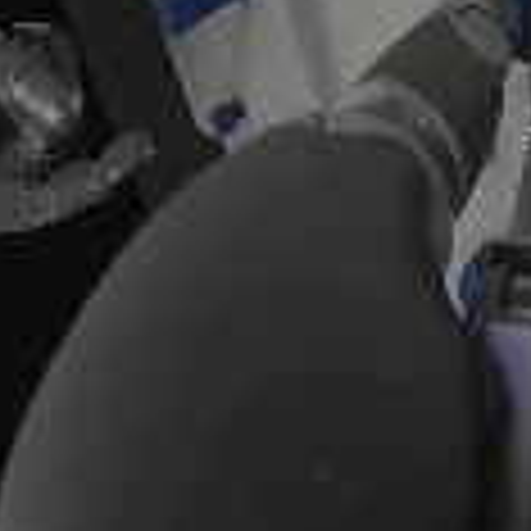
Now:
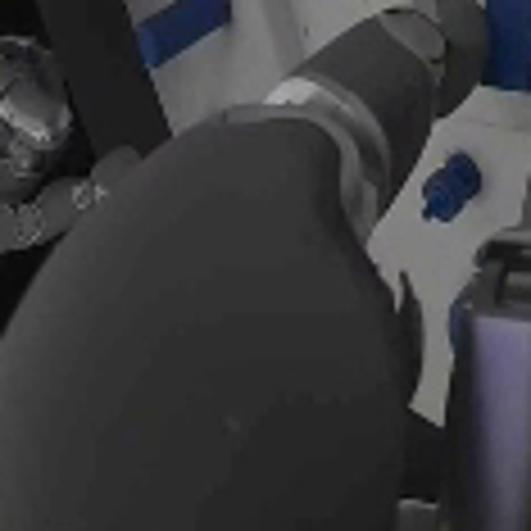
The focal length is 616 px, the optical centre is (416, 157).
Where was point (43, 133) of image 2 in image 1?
[55, 116]
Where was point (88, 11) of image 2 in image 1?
out of view
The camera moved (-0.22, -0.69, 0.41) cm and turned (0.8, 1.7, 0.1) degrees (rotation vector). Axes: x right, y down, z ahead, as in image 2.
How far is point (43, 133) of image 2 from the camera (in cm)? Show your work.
Same point in image 1: (55, 116)
Lens distortion: too large to triangulate
Depth: about 21.4 cm
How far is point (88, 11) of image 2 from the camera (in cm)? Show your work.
Same point in image 1: out of view, so can't triangulate
Depth: about 45.5 cm
